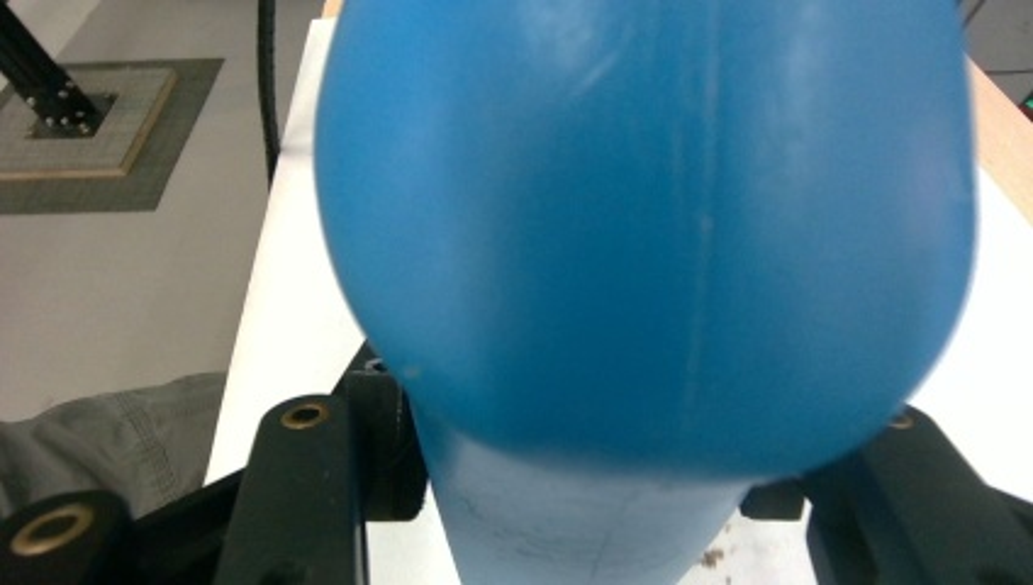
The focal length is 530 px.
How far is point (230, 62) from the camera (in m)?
1.547
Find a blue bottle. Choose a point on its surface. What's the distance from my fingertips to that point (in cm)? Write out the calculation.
Where the fingertips would meet: at (557, 323), depth ≈ 11.2 cm
Blue bottle: at (646, 205), depth ≈ 4.4 cm
Ahead = object depth − fingertip depth = 4.4 − 11.2 = -6.8 cm
Right of the fingertips ≈ 0.2 cm
Down from the fingertips ≈ -1.4 cm
Straight-line distance = √(ahead² + right² + down²) = √((-6.8)² + 0.2² + (-1.4)²) = 6.9 cm
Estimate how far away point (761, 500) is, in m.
0.081
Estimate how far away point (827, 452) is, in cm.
5.4
